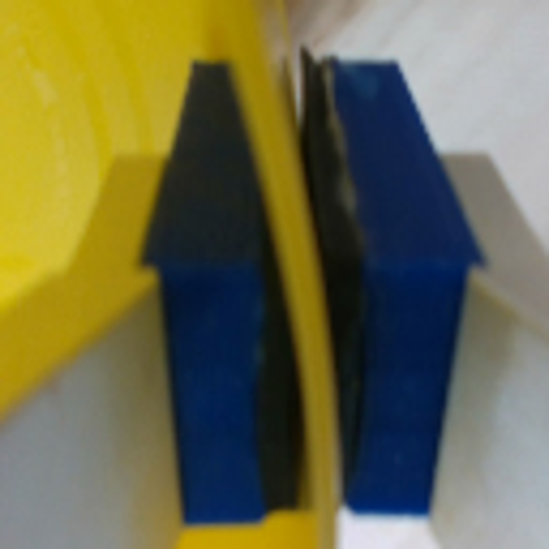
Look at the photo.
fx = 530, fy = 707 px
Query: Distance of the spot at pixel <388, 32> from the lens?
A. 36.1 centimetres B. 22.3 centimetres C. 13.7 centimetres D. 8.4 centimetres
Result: C
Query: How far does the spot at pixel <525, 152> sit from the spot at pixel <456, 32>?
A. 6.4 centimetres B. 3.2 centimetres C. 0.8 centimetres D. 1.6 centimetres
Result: B
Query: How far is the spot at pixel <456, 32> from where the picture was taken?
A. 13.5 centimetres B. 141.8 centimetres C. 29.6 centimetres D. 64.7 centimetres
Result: A
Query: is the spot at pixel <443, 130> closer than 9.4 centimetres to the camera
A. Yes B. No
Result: B
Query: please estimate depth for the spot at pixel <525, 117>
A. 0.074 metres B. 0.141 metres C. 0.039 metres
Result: B
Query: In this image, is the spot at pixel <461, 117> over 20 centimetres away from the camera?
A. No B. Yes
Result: A
